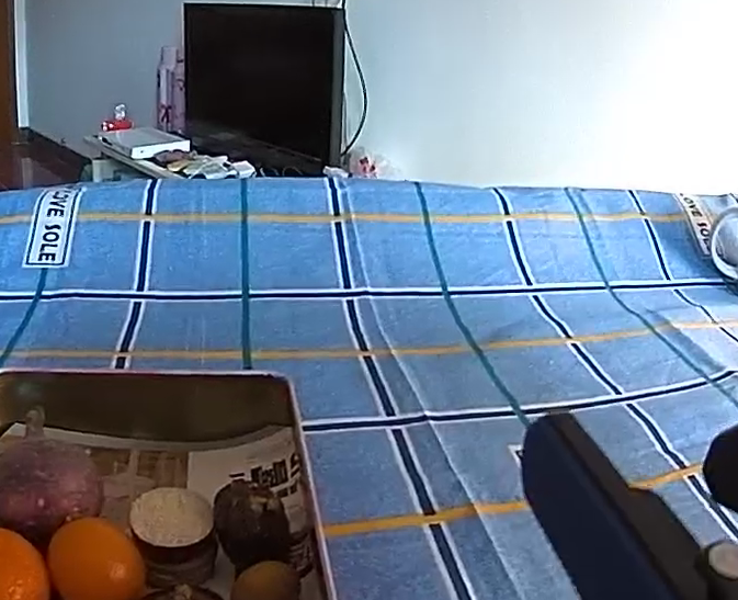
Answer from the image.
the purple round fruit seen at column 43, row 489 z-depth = 22.8 cm
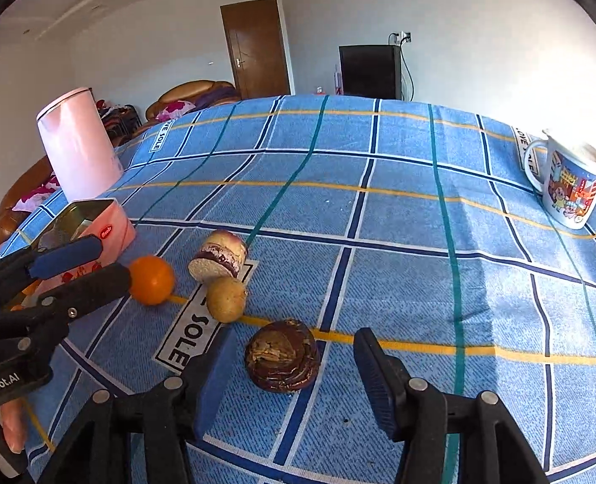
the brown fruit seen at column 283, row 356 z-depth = 10.8 cm
